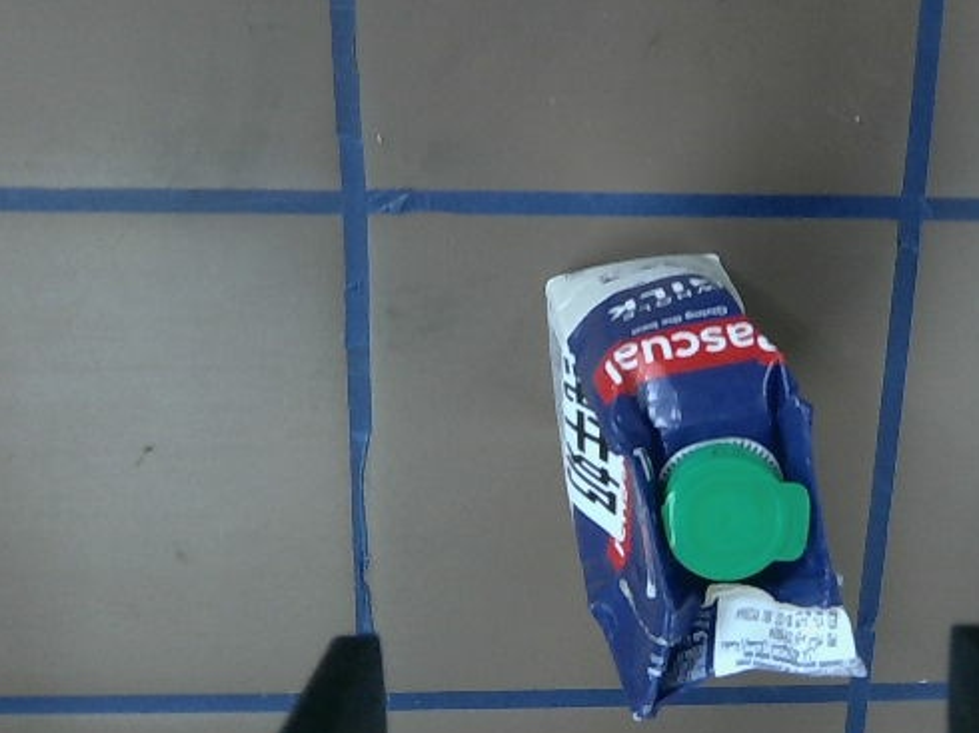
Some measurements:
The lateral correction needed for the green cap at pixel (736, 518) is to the right.
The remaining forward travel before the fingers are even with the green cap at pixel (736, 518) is 0.059 m.
